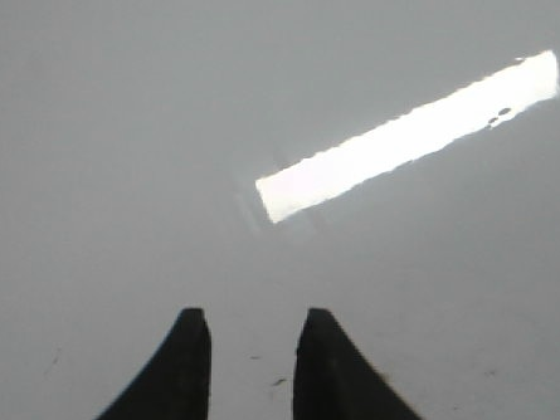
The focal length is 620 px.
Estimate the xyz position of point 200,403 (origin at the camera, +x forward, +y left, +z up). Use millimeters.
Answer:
(110, 14, -34)

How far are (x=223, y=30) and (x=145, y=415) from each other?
36.0cm

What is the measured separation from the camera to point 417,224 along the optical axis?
1.144ft

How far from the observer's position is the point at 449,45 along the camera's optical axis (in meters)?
0.389

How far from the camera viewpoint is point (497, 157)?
14.12 inches

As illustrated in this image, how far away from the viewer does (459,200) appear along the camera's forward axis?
351mm

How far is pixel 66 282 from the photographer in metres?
0.354

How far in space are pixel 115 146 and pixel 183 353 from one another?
11.71 inches

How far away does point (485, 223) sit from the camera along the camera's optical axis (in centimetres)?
34.5

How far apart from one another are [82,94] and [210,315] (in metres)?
0.172

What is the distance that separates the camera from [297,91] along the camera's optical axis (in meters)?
0.387

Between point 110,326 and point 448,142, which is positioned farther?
point 448,142

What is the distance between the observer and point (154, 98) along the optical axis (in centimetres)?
39.5

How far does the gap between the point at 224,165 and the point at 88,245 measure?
0.304ft

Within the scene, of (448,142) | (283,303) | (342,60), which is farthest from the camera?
(342,60)

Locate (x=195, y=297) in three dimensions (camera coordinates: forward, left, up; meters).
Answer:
(0.344, 0.047, -0.048)

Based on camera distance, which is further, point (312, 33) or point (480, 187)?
point (312, 33)

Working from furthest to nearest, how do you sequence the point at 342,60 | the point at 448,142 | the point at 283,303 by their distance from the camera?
the point at 342,60, the point at 448,142, the point at 283,303

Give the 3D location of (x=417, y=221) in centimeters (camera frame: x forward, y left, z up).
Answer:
(34.9, -7.6, -0.6)

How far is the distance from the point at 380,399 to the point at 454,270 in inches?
10.30

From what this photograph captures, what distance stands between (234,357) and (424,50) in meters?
0.219

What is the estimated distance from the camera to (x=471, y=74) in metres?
0.380

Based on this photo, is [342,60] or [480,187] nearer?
[480,187]
